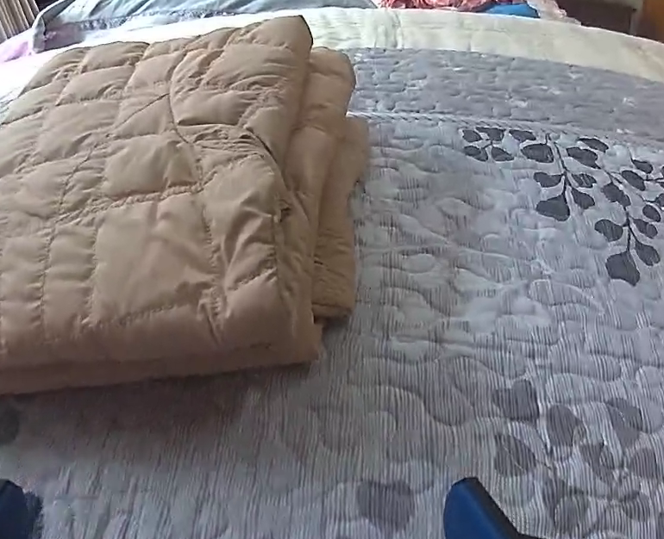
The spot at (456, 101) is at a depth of 46.1 centimeters.
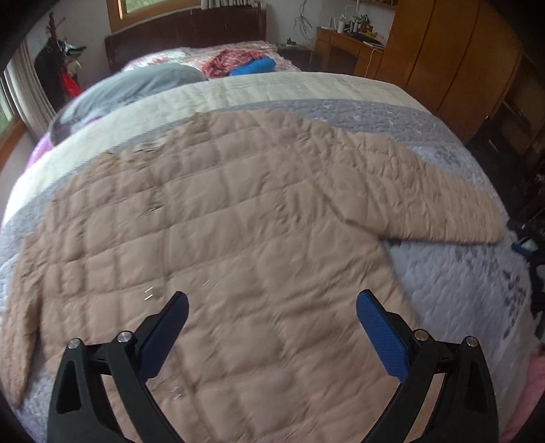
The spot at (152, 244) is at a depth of 19.5 centimeters.
